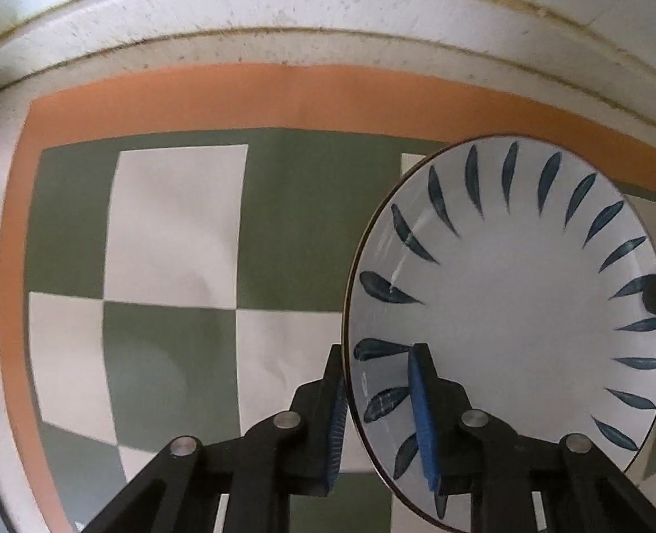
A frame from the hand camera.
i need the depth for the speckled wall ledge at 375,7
Its depth is about 16 cm.
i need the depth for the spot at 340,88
Its depth is about 17 cm.
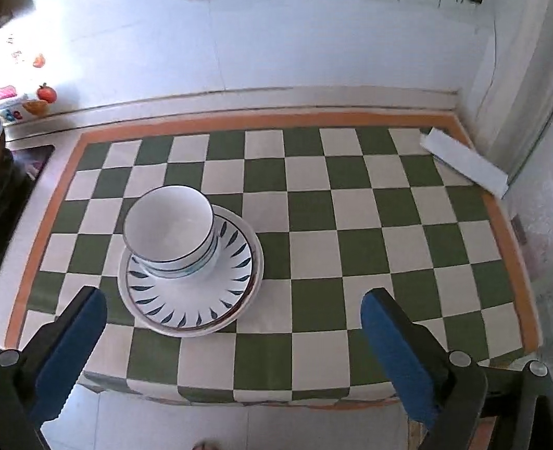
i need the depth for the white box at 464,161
Its depth is about 56 cm.
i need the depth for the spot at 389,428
Its depth is about 96 cm.
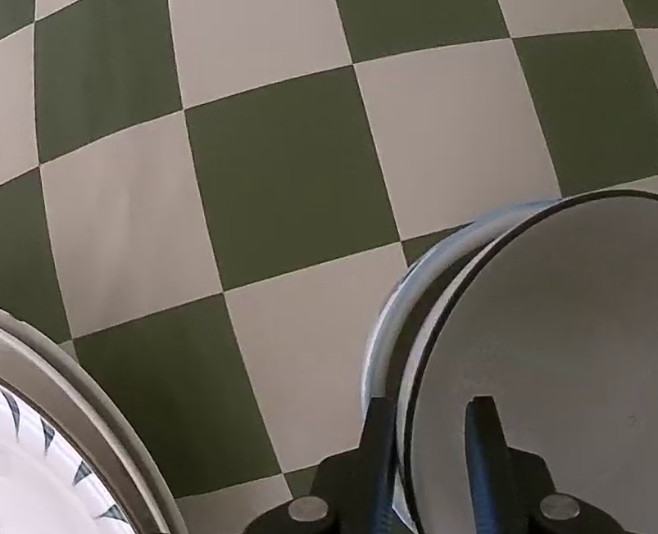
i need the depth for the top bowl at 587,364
Its depth is about 13 cm.
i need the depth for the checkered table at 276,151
Its depth is about 21 cm.
